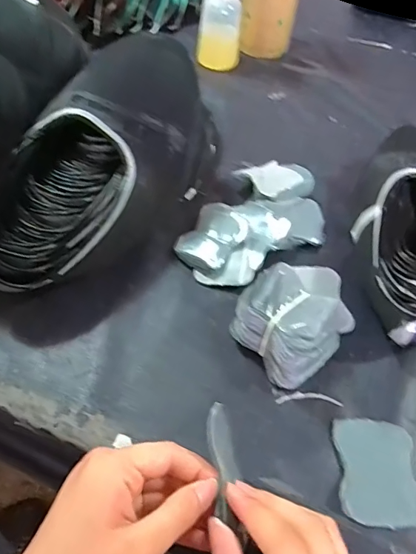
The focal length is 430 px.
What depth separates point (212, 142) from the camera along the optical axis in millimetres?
553

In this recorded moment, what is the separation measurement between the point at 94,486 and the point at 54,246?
232 millimetres

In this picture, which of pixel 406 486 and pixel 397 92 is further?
pixel 397 92

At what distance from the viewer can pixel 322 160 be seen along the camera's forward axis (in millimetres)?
589

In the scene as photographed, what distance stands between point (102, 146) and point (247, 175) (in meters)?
0.168

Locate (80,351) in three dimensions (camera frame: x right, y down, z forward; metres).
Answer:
(-0.119, 0.069, 0.403)

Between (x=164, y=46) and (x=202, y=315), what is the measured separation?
263mm

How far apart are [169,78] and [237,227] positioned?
16.4cm

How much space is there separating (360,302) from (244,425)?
0.174 m

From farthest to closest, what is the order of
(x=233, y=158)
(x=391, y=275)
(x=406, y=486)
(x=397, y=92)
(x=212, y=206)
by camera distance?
1. (x=397, y=92)
2. (x=233, y=158)
3. (x=212, y=206)
4. (x=391, y=275)
5. (x=406, y=486)

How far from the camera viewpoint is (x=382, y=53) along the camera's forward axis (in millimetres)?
752

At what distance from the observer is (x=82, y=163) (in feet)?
1.433

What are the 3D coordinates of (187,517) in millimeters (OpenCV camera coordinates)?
(-11, 126, 228)

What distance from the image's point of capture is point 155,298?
43.3 centimetres

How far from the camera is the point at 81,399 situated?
375 millimetres

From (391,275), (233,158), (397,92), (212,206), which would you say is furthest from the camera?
(397,92)

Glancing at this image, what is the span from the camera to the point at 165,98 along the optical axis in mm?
429

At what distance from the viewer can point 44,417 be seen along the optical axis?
36.0 centimetres

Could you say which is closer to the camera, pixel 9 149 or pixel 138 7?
pixel 9 149

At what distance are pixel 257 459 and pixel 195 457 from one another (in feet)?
0.436

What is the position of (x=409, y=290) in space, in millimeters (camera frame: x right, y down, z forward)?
(173, 12, 377)

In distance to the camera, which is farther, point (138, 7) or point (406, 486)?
point (138, 7)

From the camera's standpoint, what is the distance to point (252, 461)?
0.361 m
